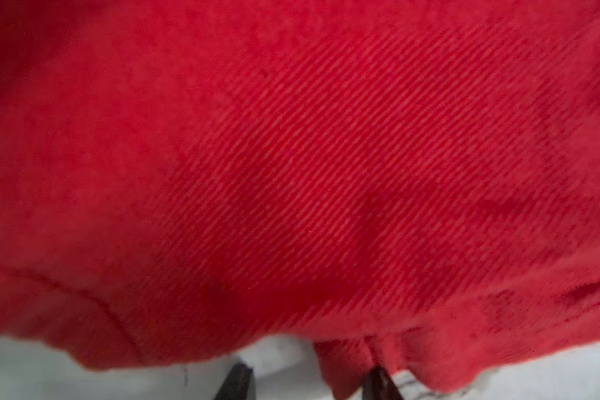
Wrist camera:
Q1. Tell me the end-effector-frame translation to the red fabric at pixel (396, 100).
A1. 1.7 cm right, then 6.9 cm up, then 0.3 cm forward

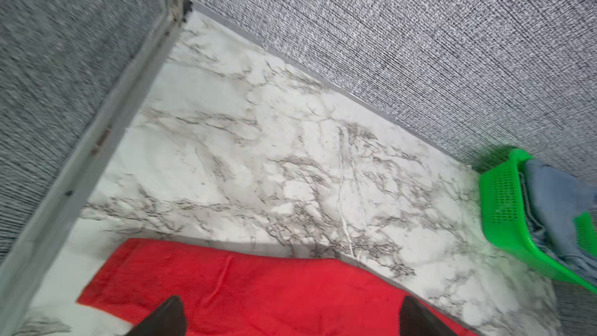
Q2. Tell me the end-effector-frame translation to the red cloth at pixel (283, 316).
A2. 0.5 cm left, then 19.9 cm down, then 12.7 cm forward

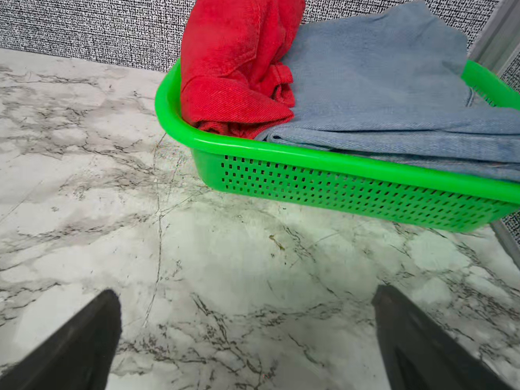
Q3. Tell me the end-effector-frame translation to the blue-grey garment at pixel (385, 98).
A3. 15.2 cm right, then 1.3 cm up, then 22.9 cm forward

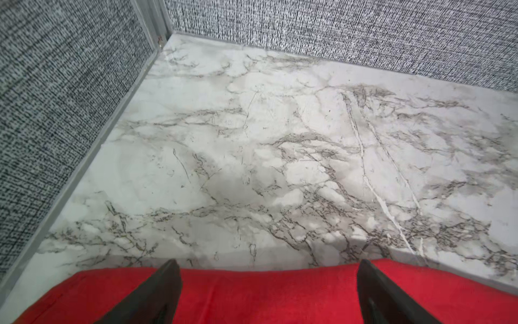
Q4. Tell me the end-effector-frame translation to the red fabric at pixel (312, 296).
A4. 4.0 cm right, then 7.4 cm down, then 2.7 cm forward

